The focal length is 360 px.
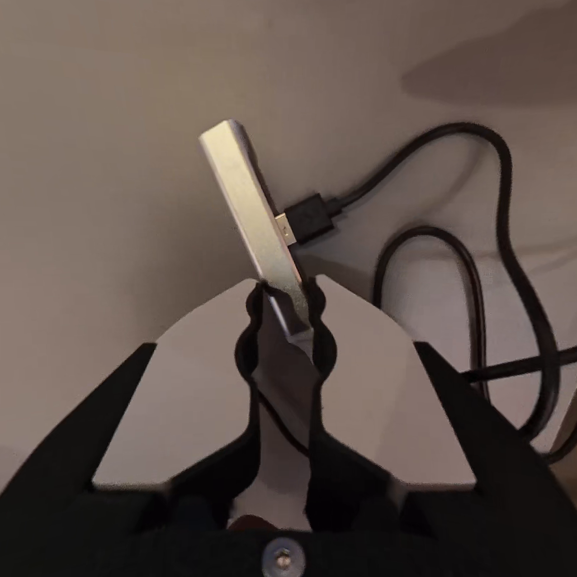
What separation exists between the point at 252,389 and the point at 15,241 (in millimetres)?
151

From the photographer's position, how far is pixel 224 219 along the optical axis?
149 mm

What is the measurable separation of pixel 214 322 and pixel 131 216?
80 millimetres

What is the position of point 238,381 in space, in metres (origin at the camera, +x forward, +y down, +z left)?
(0.082, 0.021, 0.011)

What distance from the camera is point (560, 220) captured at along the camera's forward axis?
0.13 m

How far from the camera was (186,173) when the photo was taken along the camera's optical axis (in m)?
0.15

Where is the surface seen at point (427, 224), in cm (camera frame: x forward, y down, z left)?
(13.6, -2.3, -5.1)

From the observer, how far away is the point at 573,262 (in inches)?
5.10

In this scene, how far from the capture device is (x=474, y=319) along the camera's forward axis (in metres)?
0.14

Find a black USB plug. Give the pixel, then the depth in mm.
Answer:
[309, 217], 137 mm

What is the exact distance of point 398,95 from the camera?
13.3cm

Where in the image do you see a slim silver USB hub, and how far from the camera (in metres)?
[246,203], 0.138 metres

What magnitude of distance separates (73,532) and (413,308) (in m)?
0.12

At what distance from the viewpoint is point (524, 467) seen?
2.48 inches

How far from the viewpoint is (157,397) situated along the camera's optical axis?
77 millimetres
